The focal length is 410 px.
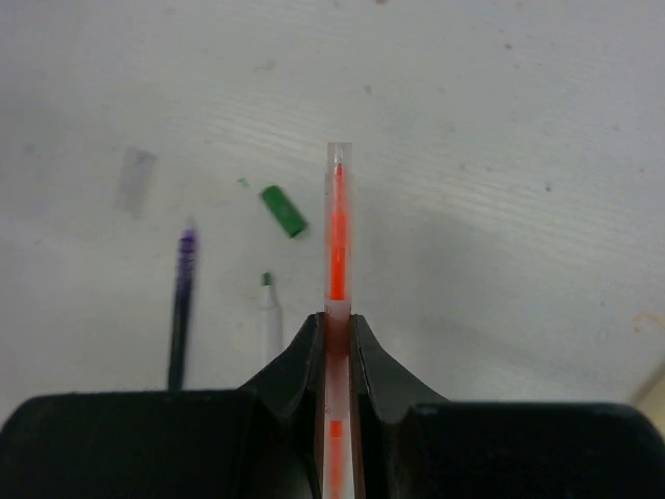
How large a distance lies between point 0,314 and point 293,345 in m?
0.287

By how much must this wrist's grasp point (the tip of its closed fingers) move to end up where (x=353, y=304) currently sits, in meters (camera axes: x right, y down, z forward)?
(0.009, 0.009, 0.079)

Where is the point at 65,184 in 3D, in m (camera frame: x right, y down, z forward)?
(-0.179, -0.047, 0.263)

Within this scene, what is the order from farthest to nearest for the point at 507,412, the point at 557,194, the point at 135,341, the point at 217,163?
the point at 135,341 → the point at 217,163 → the point at 557,194 → the point at 507,412

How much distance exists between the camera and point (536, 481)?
0.030m

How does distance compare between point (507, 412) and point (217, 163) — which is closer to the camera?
point (507, 412)

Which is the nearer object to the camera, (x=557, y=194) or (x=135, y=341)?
(x=557, y=194)

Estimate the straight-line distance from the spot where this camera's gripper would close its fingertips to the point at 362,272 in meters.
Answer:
0.078

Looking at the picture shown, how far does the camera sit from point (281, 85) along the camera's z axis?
227 mm

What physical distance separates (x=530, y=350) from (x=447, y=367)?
43mm

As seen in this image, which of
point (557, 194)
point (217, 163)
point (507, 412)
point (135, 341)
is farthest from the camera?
point (135, 341)

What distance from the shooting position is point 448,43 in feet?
0.676

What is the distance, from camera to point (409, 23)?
0.687ft

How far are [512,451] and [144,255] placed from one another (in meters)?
0.262

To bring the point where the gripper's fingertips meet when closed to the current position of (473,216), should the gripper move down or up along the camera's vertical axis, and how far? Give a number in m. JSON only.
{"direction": "up", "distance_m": 0.038}

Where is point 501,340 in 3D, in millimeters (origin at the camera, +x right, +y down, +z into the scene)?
(84, 44, 213)

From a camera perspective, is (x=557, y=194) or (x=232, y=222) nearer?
(x=557, y=194)

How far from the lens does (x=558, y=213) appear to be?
0.662 ft

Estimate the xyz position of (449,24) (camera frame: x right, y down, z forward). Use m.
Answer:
(0.055, -0.117, 0.205)

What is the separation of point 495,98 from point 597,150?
55 millimetres

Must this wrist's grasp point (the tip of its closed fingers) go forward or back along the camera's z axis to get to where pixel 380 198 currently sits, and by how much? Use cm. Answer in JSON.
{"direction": "forward", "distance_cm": 7.1}

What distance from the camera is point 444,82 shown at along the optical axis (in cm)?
20.8

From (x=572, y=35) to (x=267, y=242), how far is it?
0.187 meters

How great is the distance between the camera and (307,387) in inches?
3.21

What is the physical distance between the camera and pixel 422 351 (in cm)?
22.2

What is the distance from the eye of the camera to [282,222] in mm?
229

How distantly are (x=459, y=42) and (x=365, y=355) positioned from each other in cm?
17.7
